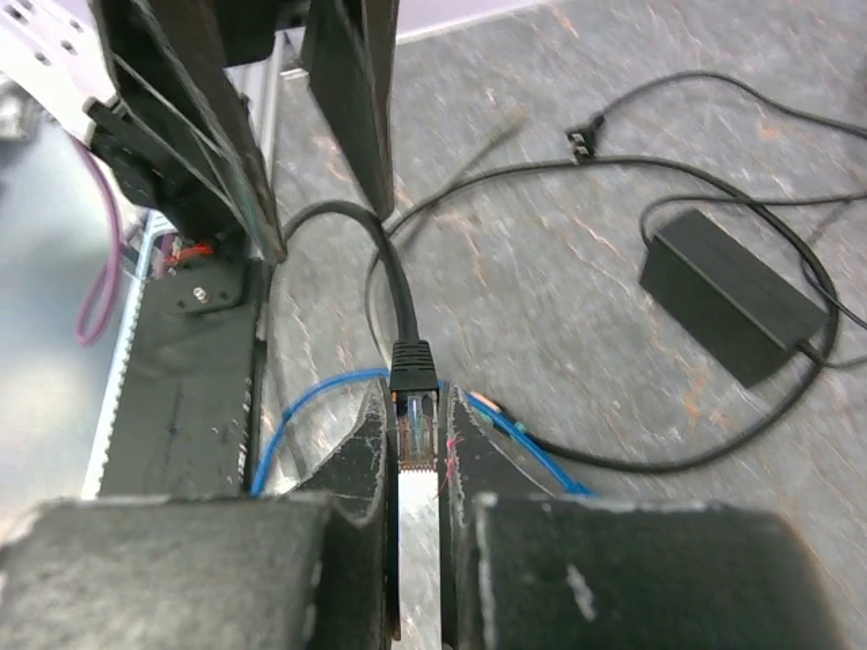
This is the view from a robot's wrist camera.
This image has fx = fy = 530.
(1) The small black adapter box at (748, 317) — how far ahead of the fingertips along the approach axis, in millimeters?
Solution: About 115 millimetres.
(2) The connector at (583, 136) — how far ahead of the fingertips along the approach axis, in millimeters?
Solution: About 331 millimetres.
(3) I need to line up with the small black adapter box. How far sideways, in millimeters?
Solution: Right 183 millimetres.
